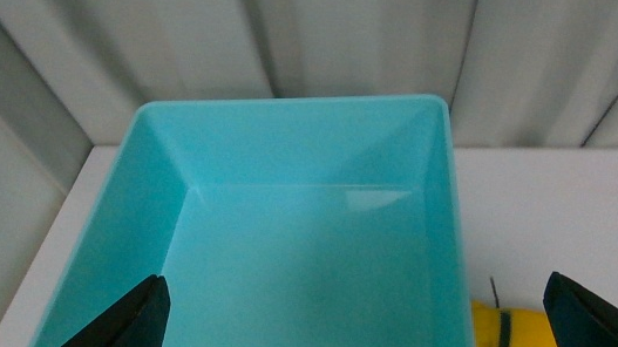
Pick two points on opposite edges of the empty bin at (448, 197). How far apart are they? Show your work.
Real size ≈ 23.9 cm
Edge pixels: (65, 275), (464, 275)
Size in pixels = 464 - 65 = 399 px
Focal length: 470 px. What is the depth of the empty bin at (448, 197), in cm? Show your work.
Depth = focal length · real size / size in pixels = 470 · 23.9 / 399 = 28.2 cm
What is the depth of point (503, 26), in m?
0.31
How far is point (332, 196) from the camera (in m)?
0.42
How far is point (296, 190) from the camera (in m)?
0.43
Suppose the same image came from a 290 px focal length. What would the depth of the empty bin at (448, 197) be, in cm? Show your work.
Depth = focal length · real size / size in pixels = 290 · 23.9 / 399 = 17.4 cm
